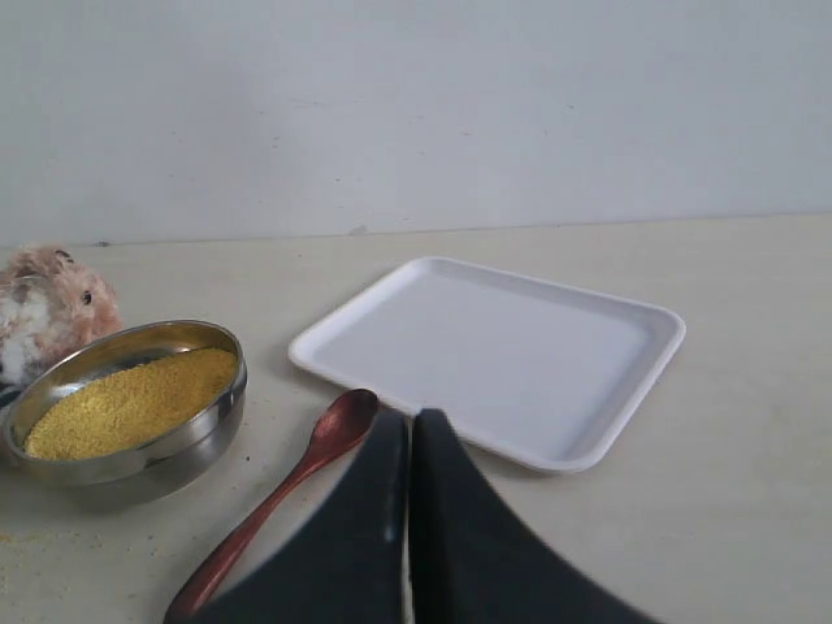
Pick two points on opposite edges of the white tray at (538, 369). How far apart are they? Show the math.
Actual span ≈ 26.1 cm
Opposite edges: (316, 323), (642, 398)
Span in pixels = √((642 - 316)² + (398 - 323)²) = 335 px
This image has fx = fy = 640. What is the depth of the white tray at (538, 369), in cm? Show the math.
Depth = focal length · actual span / span in pixels = 640 · 26.1 / 335 = 49.9 cm
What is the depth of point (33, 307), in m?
0.477
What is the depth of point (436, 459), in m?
0.096
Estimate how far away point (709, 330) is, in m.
0.474
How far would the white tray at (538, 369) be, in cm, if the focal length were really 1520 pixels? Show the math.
Depth = focal length · actual span / span in pixels = 1520 · 26.1 / 335 = 118.4 cm
